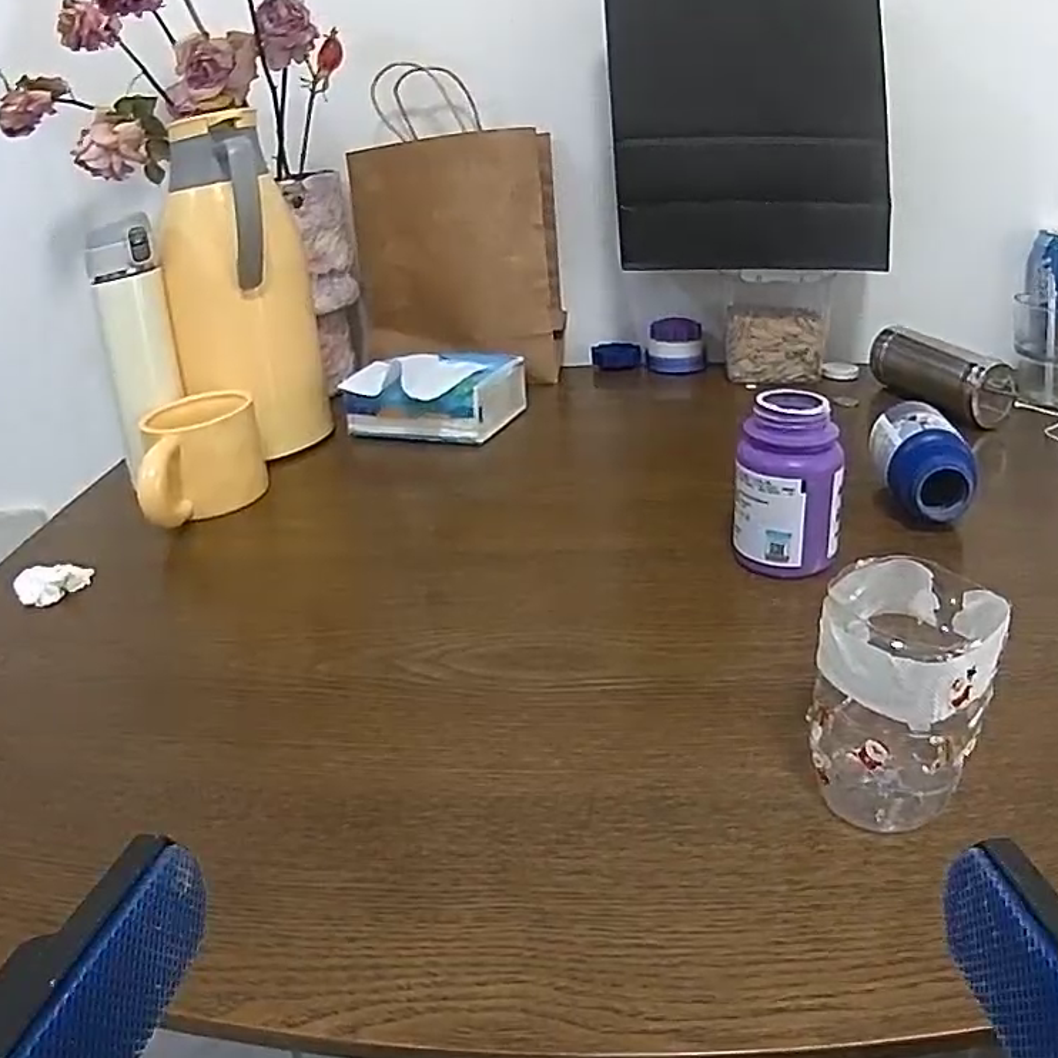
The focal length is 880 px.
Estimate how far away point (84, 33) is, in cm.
61.9
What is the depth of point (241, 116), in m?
0.607
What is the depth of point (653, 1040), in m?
0.254
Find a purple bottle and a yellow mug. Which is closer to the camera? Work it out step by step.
Purple bottle: at (787, 449), depth ≈ 46.9 cm
Yellow mug: at (201, 468), depth ≈ 61.3 cm
Comparison: 46.9 < 61.3
Closer: purple bottle
